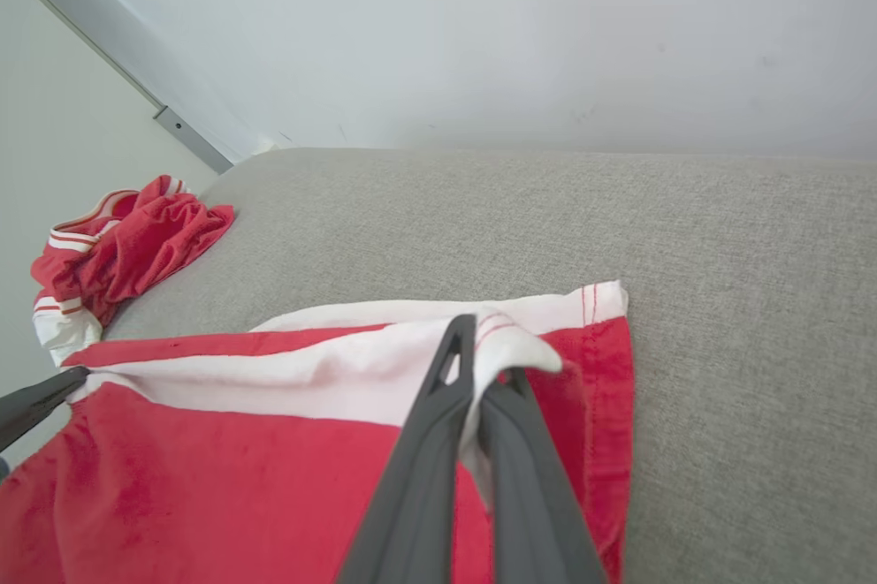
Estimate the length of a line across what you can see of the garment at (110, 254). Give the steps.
Real span ≈ 17.8 cm
Opposite edges: (33, 320), (187, 190)
Span in the image = sqrt((187 - 33)^2 + (320 - 190)^2) = 202 px
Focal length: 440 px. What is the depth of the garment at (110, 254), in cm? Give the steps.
Depth = focal length * real span / span in the image = 440 * 17.8 / 202 = 38.8 cm
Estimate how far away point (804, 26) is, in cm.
32.7
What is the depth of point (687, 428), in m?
0.143
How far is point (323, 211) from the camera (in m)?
0.346
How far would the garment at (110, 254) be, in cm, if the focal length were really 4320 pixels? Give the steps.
Depth = focal length * real span / span in the image = 4320 * 17.8 / 202 = 380.7 cm
